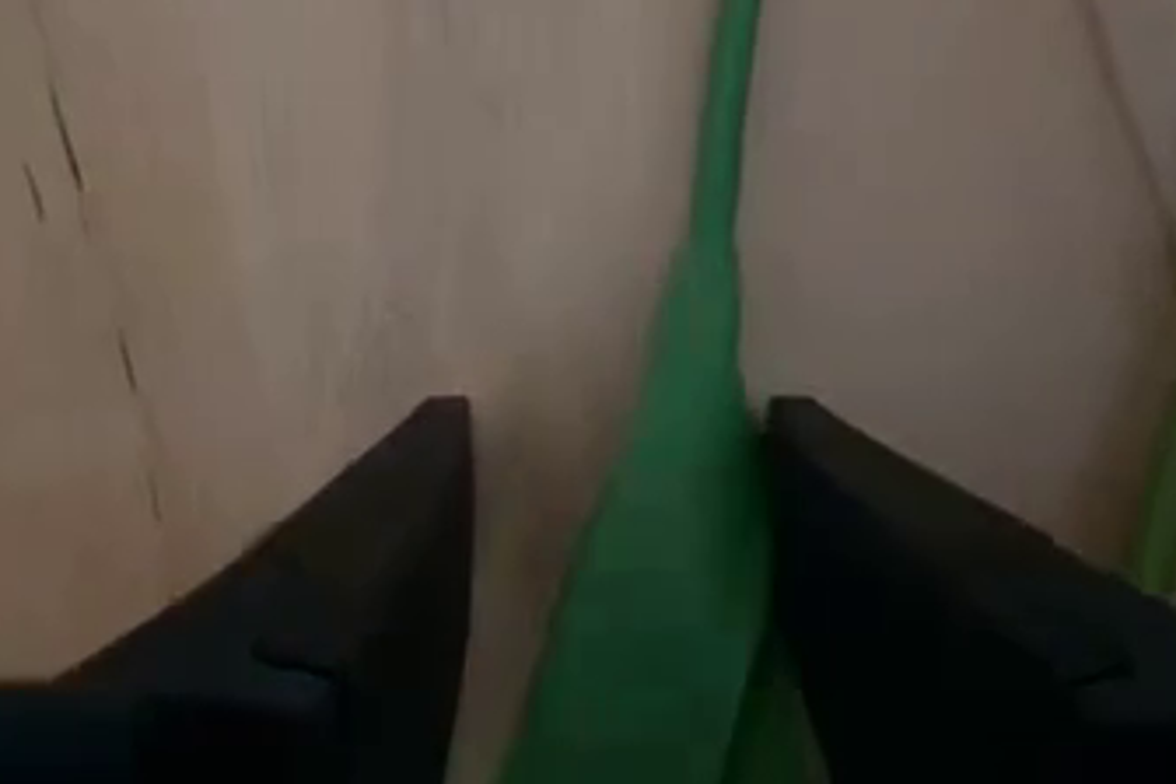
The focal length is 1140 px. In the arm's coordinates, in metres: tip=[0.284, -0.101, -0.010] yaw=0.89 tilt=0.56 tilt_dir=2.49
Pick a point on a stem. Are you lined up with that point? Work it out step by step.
Stem: pixel (740, 15)
Where the gripper would land: (633, 462)
Error right in the image ≈ 0.010 m
Error up in the image ≈ 0.042 m
Image right, in the arm's axes = (cos(yaw), sin(yaw)) = (cos(0.89), sin(0.89)) = (0.629, 0.777)
Image up, in the arm's axes = (-sin(yaw), cos(yaw)) = (-0.777, 0.629)
Move = error right × image right + error up × image up = 0.010 × (0.629, 0.777) + 0.042 × (-0.777, 0.629) = (-0.026, 0.034) m
Goal = tip + move = (0.284, -0.101) + (-0.026, 0.034) = (0.258, -0.067) m
Length of the move = √((-0.026)² + 0.034²) = 0.043 m
Lined up (within 0.02 m)? 0.043 ≥ 0.02, so no
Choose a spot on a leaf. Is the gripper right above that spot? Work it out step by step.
Leaf: pixel (645, 572)
Where the gripper would land: (633, 462)
Error right in the image ≈ 0.000 m
Error up in the image ≈ -0.009 m
Image right, in the arm's axes = (cos(yaw), sin(yaw)) = (cos(0.89), sin(0.89)) = (0.629, 0.777)
Image up, in the arm's axes = (-sin(yaw), cos(yaw)) = (-0.777, 0.629)
Move = error right × image right + error up × image up = 0.000 × (0.629, 0.777) + (-0.009) × (-0.777, 0.629) = (0.007, -0.006) m
Goal = tip + move = (0.284, -0.101) + (0.007, -0.006) = (0.291, -0.107) m
Length of the move = √(0.007² + (-0.006)²) = 0.009 m
Lined up (within 0.02 m)? 0.009 < 0.02, so yes
